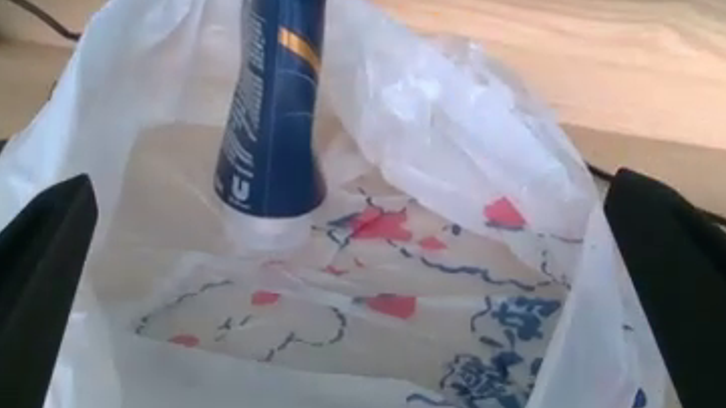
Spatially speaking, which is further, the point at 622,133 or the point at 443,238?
the point at 622,133

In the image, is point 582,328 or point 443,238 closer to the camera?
point 582,328

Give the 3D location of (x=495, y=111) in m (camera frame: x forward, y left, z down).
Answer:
(0.376, -0.072, -0.051)

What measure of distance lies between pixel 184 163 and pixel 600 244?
0.716 feet

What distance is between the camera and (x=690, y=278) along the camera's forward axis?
10.0 centimetres

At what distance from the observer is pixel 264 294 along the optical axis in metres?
0.30

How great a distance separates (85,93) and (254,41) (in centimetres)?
7.2

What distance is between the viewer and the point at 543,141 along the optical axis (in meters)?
0.36

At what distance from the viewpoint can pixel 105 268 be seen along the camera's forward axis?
0.29 m

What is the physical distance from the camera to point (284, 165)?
0.30 m

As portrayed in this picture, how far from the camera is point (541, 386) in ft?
0.74

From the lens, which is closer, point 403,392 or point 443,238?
point 403,392

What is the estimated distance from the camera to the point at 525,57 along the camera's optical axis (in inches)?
21.06

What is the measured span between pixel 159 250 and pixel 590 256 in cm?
19.8

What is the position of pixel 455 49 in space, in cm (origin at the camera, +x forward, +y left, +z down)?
(39.6, -5.3, -8.9)

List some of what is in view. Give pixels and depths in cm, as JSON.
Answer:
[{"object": "blue pouch", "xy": [276, 51], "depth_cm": 27.2}, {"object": "shopping bag", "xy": [350, 360], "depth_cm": 27.2}]

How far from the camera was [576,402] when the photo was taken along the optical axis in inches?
9.01
